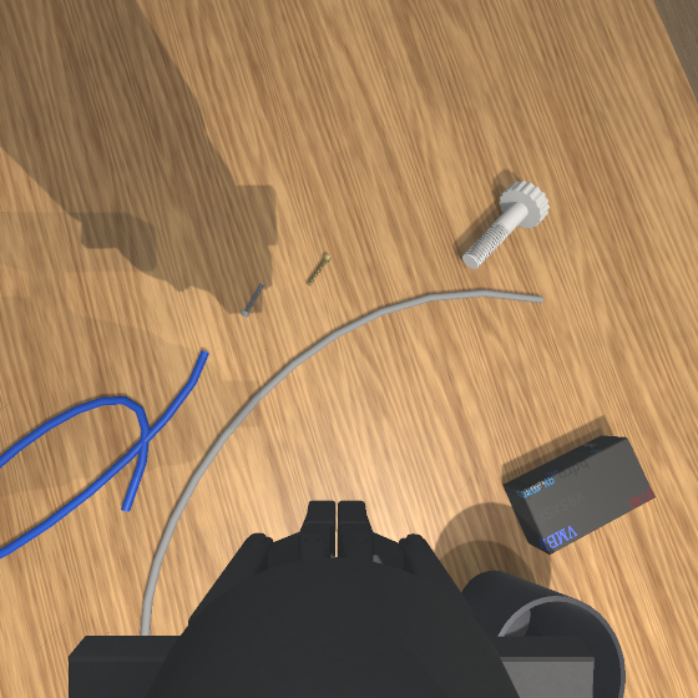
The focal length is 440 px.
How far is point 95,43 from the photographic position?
35.3 centimetres

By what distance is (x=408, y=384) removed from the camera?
0.345 m

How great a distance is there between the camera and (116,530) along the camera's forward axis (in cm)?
30.4

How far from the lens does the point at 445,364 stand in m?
0.352

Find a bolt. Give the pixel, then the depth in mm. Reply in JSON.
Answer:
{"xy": [252, 301], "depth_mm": 335}

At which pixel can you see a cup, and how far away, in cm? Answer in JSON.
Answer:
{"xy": [547, 620], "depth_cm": 31.1}

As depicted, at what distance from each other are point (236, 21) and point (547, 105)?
281 mm

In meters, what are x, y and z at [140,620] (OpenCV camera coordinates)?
(-0.141, 0.183, 0.298)

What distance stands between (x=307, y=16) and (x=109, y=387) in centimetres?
34.7

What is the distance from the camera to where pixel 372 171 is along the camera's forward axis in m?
0.368

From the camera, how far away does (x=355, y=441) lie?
33.4 cm

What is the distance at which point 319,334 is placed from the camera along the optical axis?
1.122ft

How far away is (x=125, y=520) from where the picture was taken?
0.306 m

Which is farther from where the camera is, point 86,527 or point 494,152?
point 494,152

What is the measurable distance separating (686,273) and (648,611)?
28.3 centimetres

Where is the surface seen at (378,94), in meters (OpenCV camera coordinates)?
(0.025, -0.218, 0.379)

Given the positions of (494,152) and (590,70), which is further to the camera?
(590,70)

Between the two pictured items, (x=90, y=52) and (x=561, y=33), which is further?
(x=561, y=33)

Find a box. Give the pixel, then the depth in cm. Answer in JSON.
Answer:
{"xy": [578, 492], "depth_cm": 31.9}

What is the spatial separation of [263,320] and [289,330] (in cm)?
2.1
